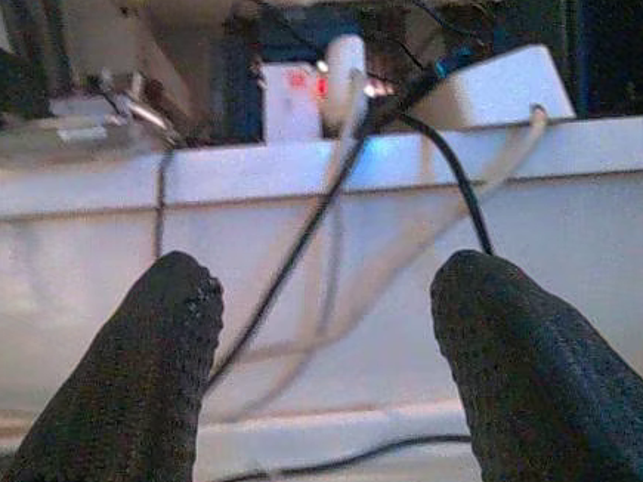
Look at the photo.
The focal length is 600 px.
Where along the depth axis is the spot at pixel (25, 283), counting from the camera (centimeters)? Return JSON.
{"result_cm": 41.6}
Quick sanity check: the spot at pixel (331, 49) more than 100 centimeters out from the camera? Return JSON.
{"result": false}
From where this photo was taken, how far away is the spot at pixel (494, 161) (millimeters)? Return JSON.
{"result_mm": 406}
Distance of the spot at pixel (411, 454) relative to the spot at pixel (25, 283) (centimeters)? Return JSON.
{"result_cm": 30.8}
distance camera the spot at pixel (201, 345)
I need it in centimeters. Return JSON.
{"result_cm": 9.1}
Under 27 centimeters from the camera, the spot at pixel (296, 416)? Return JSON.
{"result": false}
